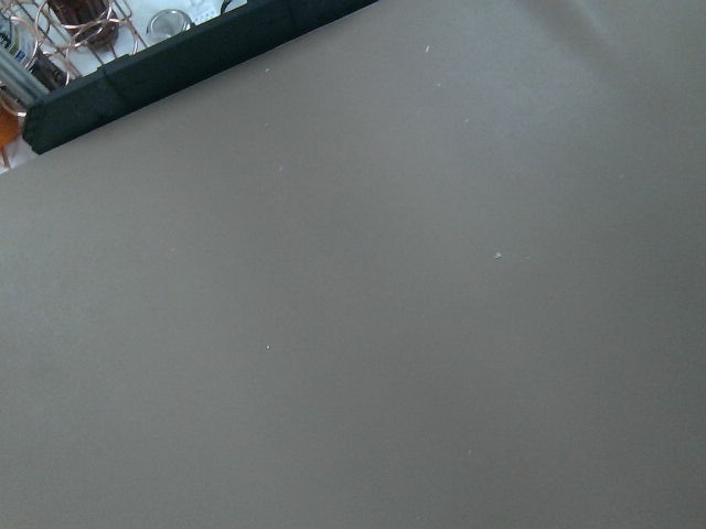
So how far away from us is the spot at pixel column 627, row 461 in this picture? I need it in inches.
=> 15.5
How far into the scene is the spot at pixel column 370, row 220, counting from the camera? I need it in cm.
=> 46.2
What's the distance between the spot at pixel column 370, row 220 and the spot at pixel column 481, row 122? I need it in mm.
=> 145
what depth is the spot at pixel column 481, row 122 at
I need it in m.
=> 0.486
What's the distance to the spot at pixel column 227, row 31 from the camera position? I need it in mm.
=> 494
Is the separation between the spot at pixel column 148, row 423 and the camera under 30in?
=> yes
